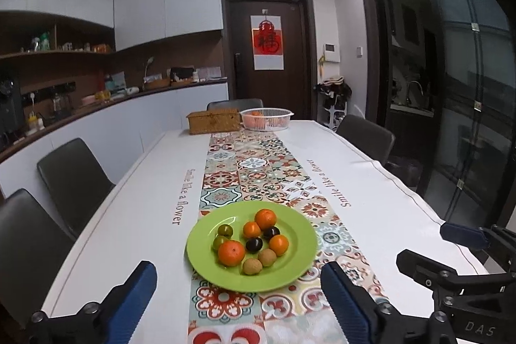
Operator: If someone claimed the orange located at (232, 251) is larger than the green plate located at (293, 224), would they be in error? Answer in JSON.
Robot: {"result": "yes"}
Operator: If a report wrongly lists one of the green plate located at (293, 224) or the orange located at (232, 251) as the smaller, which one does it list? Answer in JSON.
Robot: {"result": "the green plate"}
